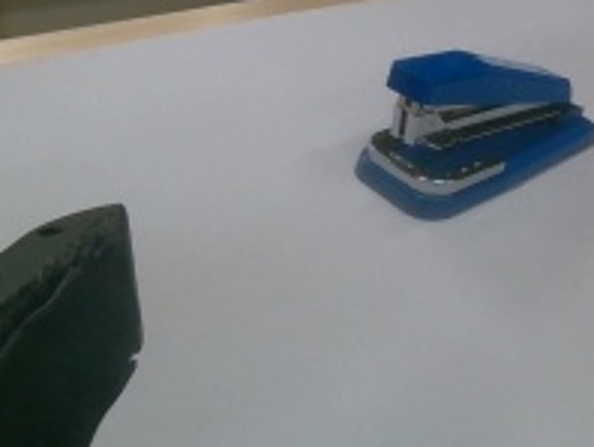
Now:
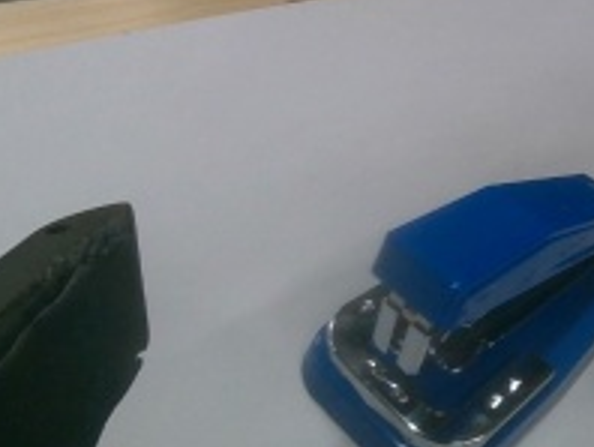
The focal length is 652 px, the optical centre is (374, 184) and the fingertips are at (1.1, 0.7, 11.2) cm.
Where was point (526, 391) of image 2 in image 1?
[484, 167]
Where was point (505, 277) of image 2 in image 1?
[460, 83]
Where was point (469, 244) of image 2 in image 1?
[438, 66]
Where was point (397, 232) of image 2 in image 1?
[397, 63]
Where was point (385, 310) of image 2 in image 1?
[396, 113]
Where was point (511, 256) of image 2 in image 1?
[462, 73]
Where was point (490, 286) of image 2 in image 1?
[449, 84]
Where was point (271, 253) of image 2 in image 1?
[337, 125]
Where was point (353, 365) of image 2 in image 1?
[382, 156]
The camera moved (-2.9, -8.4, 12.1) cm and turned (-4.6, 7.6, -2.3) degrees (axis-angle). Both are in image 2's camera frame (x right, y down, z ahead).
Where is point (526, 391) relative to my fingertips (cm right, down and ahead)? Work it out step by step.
Same point in image 1: (484, 167)
Lens distortion: small
Without the rotation = (484, 167) rotated by (4.6, -7.6, 2.3) degrees = (398, 118)
Parallax in y = 118 − 391 = -273 px
Pixels from centre = 118 − 184 = -66 px
Depth = (focal length × move down − pixels from centre × move ahead) ÷ parallax = (652 × (-8.4) − (-66) × 12.1) ÷ (-273) = (-5476.8 − (-798.6)) ÷ (-273) = -4678.2 ÷ (-273) = 17.1 cm
Right of the camera = (x − centre x) × depth ÷ focal length = (526 − 374) × 17.1 ÷ 652 = 4.0 cm
Down from the camera = (y − centre y) × depth ÷ focal length = (391 − 184) × 17.1 ÷ 652 = 5.4 cm
From the fingertips = (right, down, depth) − fingertips = (4.0, 5.4, 17.1) − (1.1, 0.7, 11.2) = (2.9, 4.7, 5.9) cm
Between the fingers? no
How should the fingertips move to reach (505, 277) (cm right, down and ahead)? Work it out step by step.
Same point in image 1: (460, 83)
Lens distortion: small
Without the rotation = (460, 83) rotated by (4.6, -7.6, 2.3) degrees = (379, 32)
Parallax in y = 32 − 277 = -245 px
Pixels from centre = 32 − 184 = -152 px
Depth = (focal length × move down − pixels from centre × move ahead) ÷ parallax = (652 × (-8.4) − (-152) × 12.1) ÷ (-245) = (-5476.8 − (-1839.2)) ÷ (-245) = -3637.6 ÷ (-245) = 14.8 cm
Right of the camera = (x − centre x) × depth ÷ focal length = (505 − 374) × 14.8 ÷ 652 = 3.0 cm
Down from the camera = (y − centre y) × depth ÷ focal length = (277 − 184) × 14.8 ÷ 652 = 2.1 cm
From the fingertips = (right, down, depth) − fingertips = (3.0, 2.1, 14.8) − (1.1, 0.7, 11.2) = (1.9, 1.4, 3.6) cm
Between the fingers? no
